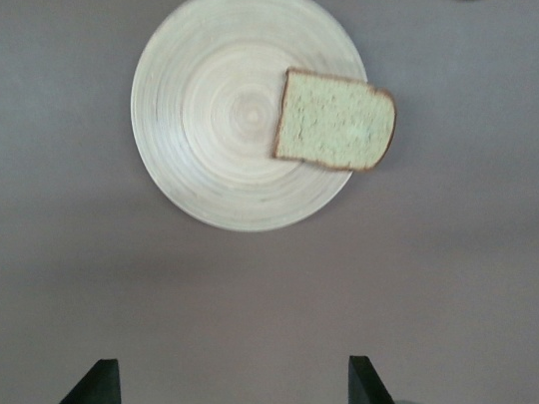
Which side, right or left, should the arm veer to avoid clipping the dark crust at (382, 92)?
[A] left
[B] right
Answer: [A] left
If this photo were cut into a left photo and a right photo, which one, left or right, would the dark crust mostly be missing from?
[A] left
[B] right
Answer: [A] left
